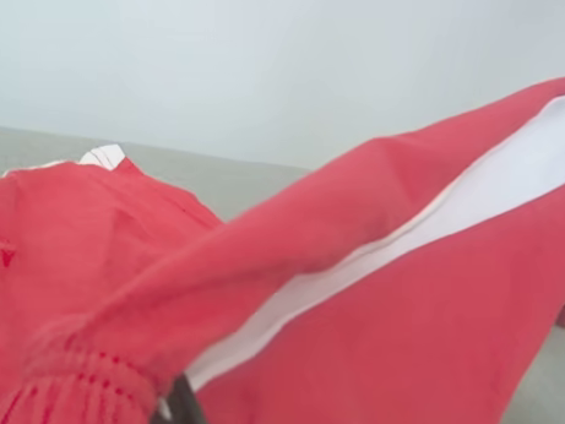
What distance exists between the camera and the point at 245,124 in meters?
0.800

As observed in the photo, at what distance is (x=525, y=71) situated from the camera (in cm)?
114.2

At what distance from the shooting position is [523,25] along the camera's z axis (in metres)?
1.063

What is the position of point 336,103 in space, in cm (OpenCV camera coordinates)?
(6.5, -14.2, 89.2)

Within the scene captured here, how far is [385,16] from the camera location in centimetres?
86.2

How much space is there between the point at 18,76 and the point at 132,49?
125 mm

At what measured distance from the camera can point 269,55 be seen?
766 mm

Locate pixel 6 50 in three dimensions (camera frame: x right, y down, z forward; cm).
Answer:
(-25.0, -15.5, 53.8)

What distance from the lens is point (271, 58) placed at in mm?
770

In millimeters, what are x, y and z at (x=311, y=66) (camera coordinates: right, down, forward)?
(30, -177, 822)

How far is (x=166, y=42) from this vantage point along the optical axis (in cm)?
65.6

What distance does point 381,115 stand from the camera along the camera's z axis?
973 mm

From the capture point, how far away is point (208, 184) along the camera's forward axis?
48.4cm
